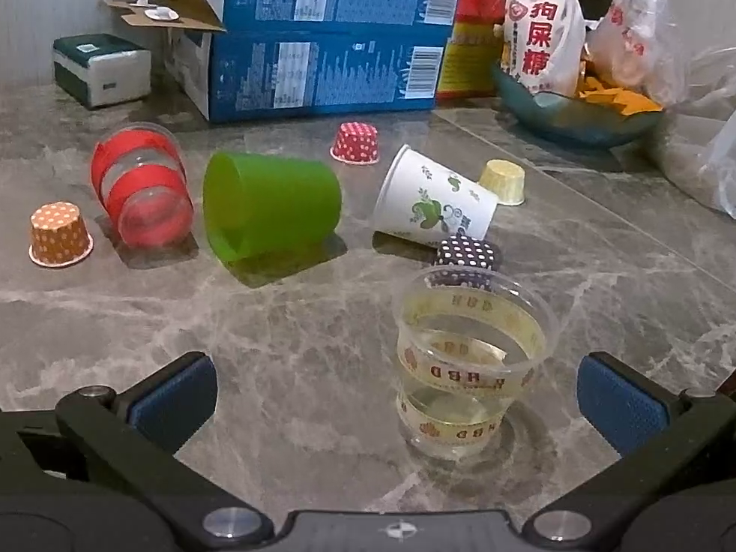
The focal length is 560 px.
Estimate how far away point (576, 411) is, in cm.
29.5
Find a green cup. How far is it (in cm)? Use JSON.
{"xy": [264, 202], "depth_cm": 33.9}
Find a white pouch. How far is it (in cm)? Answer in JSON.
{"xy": [543, 16], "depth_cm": 62.4}
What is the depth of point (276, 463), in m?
0.238
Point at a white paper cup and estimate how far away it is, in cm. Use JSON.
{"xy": [426, 202], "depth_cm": 38.9}
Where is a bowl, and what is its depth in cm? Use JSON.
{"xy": [560, 118], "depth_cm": 63.6}
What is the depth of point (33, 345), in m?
0.263
